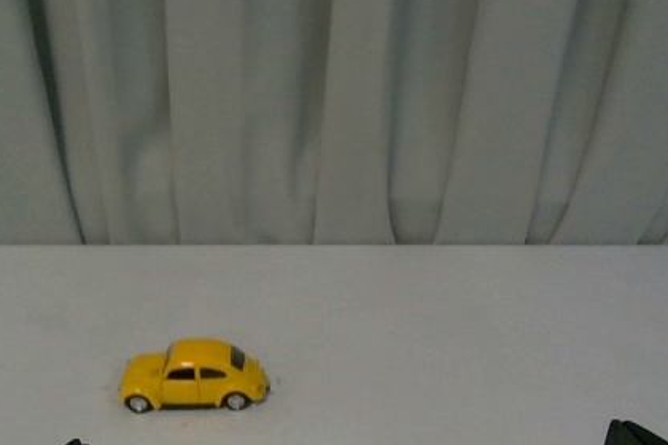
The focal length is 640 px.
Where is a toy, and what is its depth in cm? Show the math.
Pixel: (201, 371)
Edges: (124, 377), (262, 372)
Size in pixels = √((262 - 124)² + (377 - 372)²) = 138 px
Real size ≈ 10.3 cm
Distance = focal length · real size / size in pixels = 640 · 10.3 / 138 = 47.8 cm
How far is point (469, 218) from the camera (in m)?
0.64
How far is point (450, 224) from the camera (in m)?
0.65
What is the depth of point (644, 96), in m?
0.57
